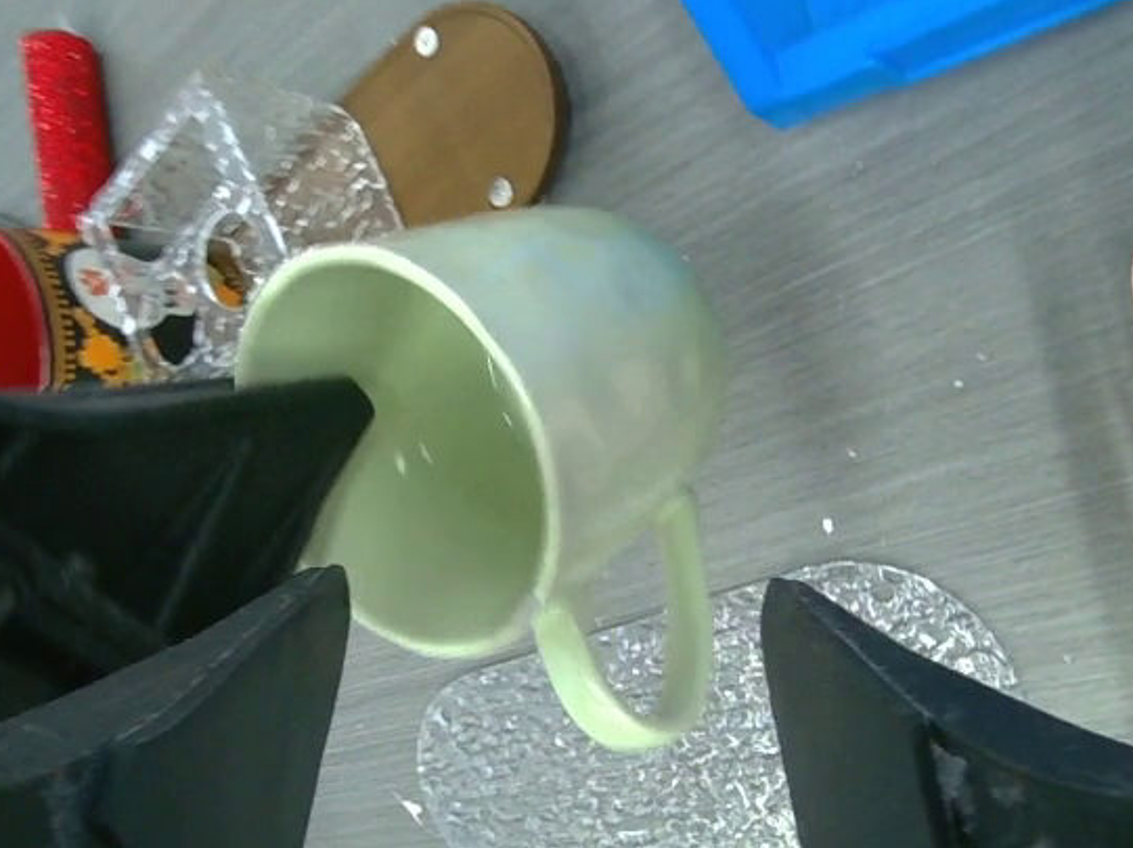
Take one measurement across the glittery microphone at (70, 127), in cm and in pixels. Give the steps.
Real size ≈ 4.1 cm
Opposite edges: (34, 133), (108, 122)
Apparent size = √((108 - 34)² + (133 - 122)²) = 75 px
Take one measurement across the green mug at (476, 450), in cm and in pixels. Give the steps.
Real size ≈ 9.0 cm
Opposite edges: (468, 653), (487, 216)
Apparent size = √((487 - 468)² + (653 - 216)²) = 437 px
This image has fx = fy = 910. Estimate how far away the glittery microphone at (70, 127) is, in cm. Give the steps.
Distance = focal length × real size / apparent size = 910 × 4.1 / 75 = 49.7 cm
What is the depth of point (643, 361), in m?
0.19
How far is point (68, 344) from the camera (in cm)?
37.5
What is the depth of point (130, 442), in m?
0.16
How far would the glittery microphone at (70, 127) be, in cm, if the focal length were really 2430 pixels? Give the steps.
Distance = focal length × real size / apparent size = 2430 × 4.1 / 75 = 132.8 cm
